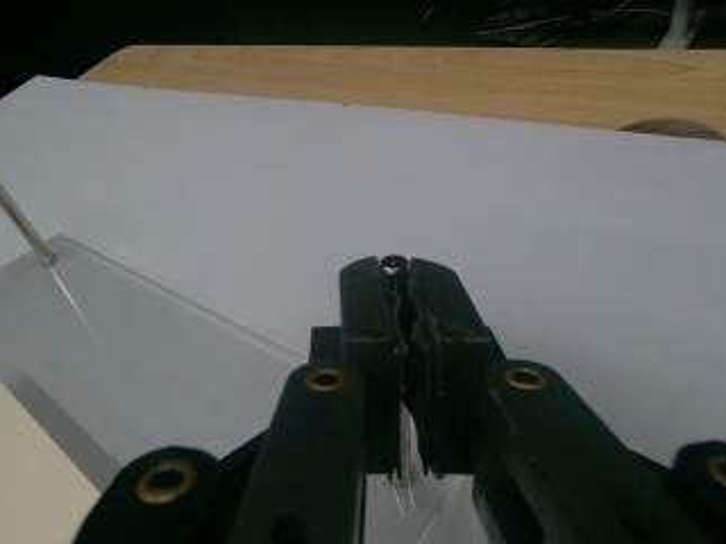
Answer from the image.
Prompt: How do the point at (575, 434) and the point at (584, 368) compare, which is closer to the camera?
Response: point at (575, 434)

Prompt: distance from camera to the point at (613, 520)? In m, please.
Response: 0.048

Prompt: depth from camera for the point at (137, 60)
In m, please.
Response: 0.488

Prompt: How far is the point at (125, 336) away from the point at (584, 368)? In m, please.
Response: 0.172

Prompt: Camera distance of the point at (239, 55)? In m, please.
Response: 0.419

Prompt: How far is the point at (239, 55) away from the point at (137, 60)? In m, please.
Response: 0.142

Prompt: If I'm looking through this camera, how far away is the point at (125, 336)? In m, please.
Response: 0.202

